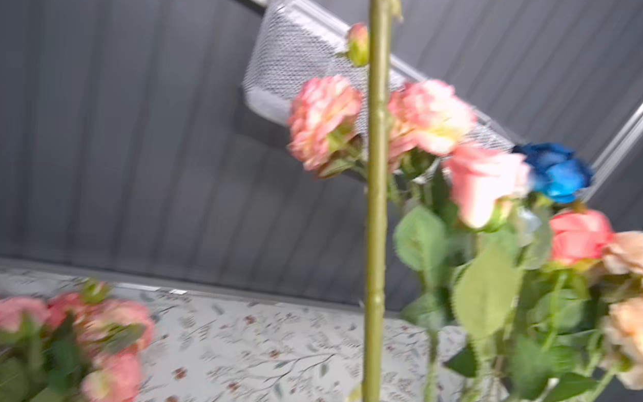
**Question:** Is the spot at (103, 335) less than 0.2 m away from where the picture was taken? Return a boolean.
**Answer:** False

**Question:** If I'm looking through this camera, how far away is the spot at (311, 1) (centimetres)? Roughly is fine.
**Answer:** 48 cm.

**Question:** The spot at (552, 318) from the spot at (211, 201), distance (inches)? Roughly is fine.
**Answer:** 20 in.

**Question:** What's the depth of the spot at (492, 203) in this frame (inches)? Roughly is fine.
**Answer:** 9 in.

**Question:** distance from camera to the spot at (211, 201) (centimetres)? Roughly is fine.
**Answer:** 60 cm.

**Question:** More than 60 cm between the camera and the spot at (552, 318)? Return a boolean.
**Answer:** False

